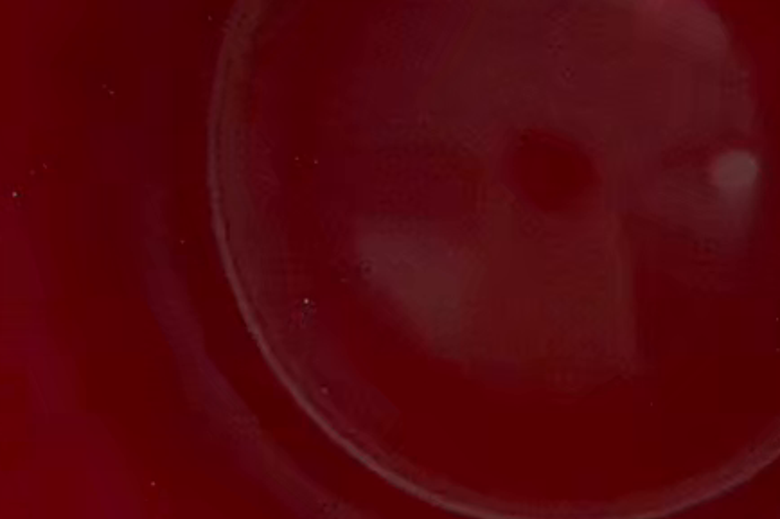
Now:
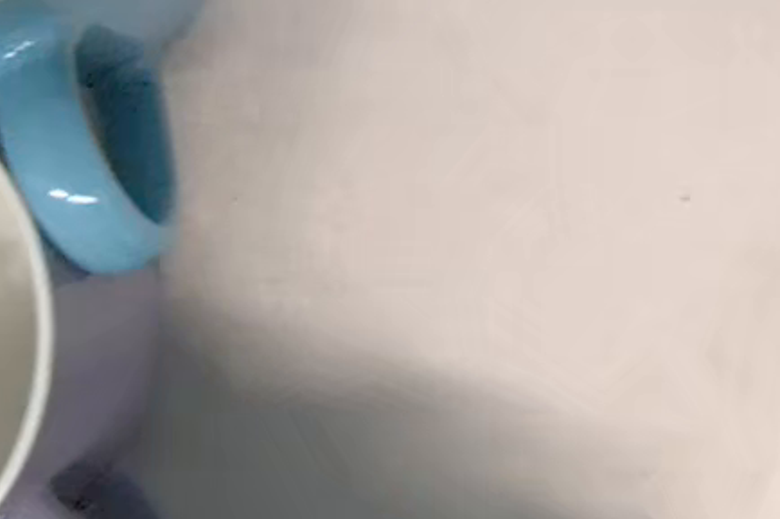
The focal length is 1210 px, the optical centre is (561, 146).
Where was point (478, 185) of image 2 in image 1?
out of view
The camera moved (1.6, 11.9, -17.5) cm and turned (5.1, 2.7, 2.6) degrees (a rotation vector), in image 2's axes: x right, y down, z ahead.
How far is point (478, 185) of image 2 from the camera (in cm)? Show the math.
Match in image 1: out of view, so can't triangulate
Depth by eye ≈ 29.5 cm
